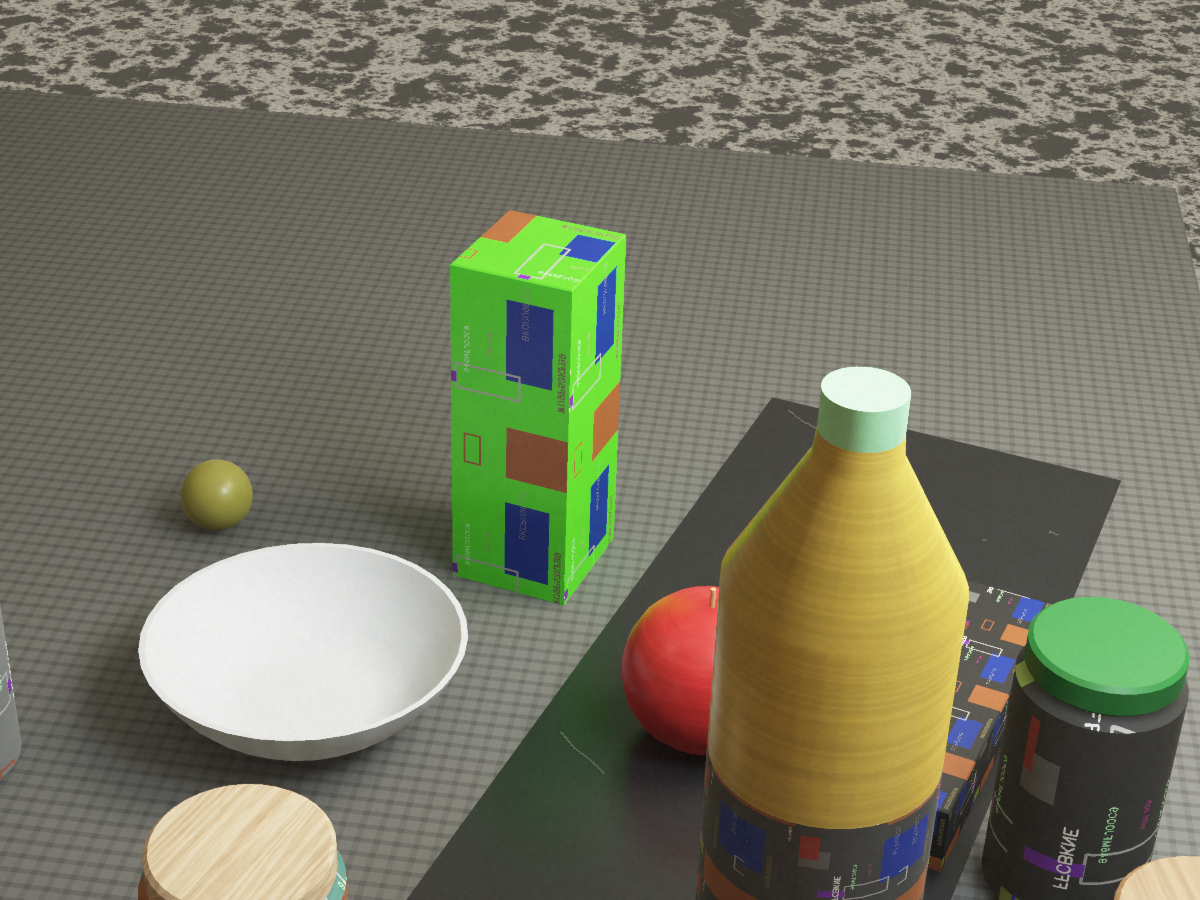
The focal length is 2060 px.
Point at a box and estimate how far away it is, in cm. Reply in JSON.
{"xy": [535, 403], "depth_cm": 104.7}
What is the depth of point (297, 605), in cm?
106.9
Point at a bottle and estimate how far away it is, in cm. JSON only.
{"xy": [833, 669], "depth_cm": 69.7}
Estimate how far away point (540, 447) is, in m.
1.060
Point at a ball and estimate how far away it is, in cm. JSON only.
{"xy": [216, 494], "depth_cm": 113.2}
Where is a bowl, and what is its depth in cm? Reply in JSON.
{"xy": [303, 649], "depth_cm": 106.0}
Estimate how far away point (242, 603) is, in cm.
105.9
